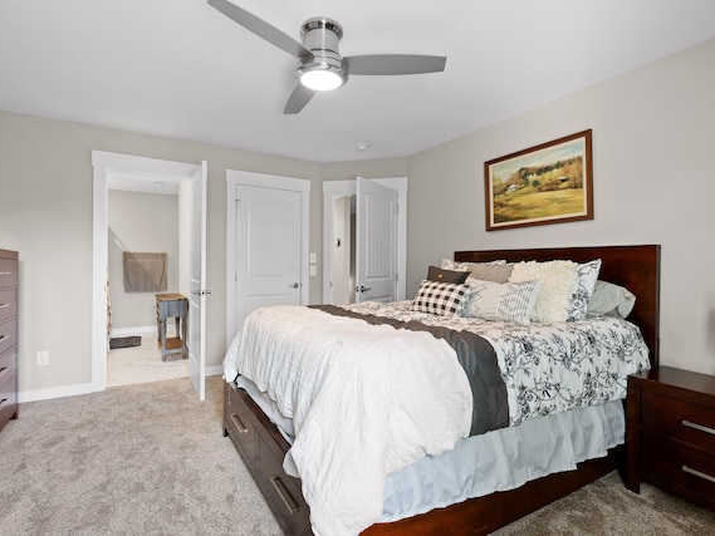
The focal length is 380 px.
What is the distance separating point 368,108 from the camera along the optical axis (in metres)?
3.03

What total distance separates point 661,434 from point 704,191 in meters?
1.35

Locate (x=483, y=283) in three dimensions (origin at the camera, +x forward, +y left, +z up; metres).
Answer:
(2.60, -0.86, -0.10)

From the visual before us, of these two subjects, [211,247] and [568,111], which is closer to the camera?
[568,111]

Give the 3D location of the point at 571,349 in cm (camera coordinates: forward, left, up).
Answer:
(189, -106, -41)

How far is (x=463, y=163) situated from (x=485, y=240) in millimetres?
793

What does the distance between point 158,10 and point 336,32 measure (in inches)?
34.9

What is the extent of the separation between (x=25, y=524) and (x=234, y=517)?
3.03 feet

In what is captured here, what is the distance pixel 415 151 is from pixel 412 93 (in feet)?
4.51

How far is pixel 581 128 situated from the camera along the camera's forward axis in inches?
107

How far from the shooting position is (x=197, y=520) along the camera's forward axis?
172cm

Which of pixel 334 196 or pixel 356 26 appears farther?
pixel 334 196

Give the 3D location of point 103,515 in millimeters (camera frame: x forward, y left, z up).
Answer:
(1747, 1186, -1156)

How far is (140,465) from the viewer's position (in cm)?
218

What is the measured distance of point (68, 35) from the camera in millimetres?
2078

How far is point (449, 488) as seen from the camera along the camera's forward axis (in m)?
1.46

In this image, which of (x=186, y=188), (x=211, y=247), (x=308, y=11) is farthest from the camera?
(x=186, y=188)

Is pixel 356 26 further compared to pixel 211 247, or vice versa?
pixel 211 247

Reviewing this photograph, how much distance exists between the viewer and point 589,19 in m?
1.94

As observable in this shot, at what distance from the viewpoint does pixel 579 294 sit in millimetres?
2319

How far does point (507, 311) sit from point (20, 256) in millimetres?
3858

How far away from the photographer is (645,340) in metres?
2.33

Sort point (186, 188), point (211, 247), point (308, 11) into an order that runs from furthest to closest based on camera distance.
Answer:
point (186, 188) > point (211, 247) > point (308, 11)
